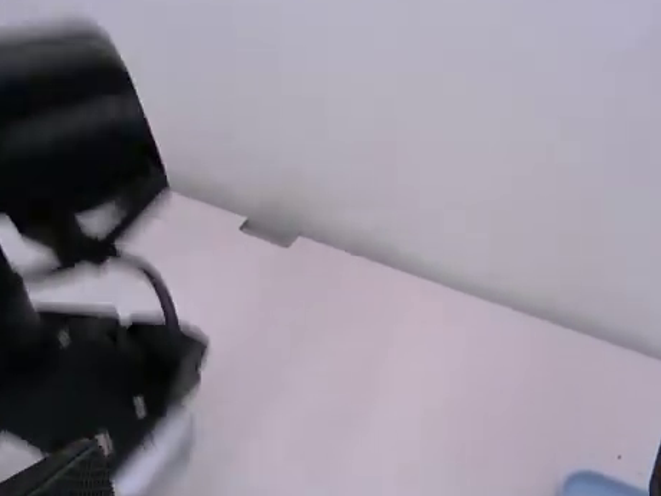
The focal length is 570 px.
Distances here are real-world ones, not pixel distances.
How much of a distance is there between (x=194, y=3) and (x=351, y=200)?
26.6 centimetres

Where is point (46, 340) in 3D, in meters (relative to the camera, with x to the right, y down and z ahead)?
(-0.116, 0.038, 0.239)

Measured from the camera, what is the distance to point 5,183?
0.616 ft

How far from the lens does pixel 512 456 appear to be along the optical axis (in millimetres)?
459

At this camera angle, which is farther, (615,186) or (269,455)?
(615,186)

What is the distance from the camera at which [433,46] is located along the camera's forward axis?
54.1 centimetres

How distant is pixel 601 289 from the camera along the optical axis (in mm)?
602

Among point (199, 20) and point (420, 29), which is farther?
point (199, 20)

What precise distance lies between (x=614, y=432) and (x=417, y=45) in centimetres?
41.1

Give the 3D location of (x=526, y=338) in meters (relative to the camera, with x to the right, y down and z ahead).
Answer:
(0.210, 0.097, 0.587)

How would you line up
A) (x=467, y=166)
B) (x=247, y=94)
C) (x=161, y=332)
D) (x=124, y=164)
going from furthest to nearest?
(x=247, y=94), (x=467, y=166), (x=161, y=332), (x=124, y=164)

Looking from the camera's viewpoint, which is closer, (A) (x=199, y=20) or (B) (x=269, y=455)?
(B) (x=269, y=455)

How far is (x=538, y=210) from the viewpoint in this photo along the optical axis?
0.584 metres

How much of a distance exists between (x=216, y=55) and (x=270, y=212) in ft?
0.622

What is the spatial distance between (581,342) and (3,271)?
55.2cm

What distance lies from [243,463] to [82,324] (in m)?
0.216

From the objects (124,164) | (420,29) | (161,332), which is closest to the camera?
(124,164)

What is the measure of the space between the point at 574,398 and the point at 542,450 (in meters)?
0.082

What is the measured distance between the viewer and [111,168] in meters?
0.201

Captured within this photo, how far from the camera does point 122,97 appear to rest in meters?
0.199

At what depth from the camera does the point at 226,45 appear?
0.617 meters

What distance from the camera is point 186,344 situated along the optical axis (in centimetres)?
23.2

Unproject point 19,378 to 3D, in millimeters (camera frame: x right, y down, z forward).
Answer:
(-118, 50, 222)
